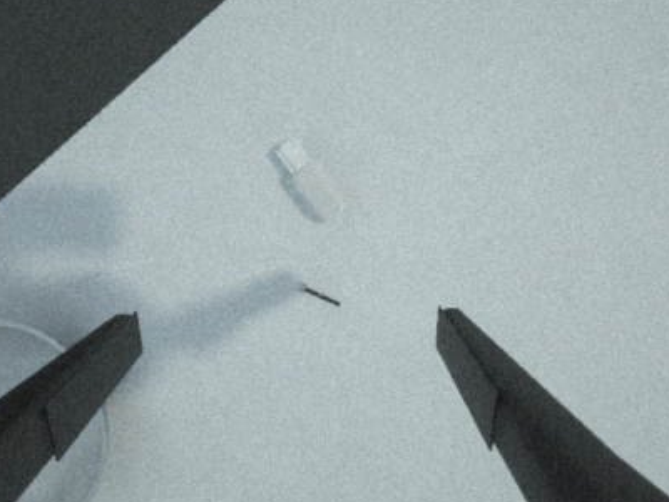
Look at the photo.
For this image, determine the depth of the bolt @ [318, 295]. Answer in centimeters.
Answer:
21.6
The spot at [435, 278] — depth in centimeters?
Answer:
20.9
Is the spot at [186, 87] in excess of 13cm from the lens? Yes or no?
Answer:
Yes.
How far off is the plug @ [313, 181] from whoever took this picture in centimeters?
Answer:
20.2
Is the spot at [71, 40] farther from the camera than the spot at [216, 44], or is it the other way around?
Answer:
spot at [71, 40]
Guess how far the spot at [410, 307] is from the lens. Answer in centimeters.
Answer:
21.3
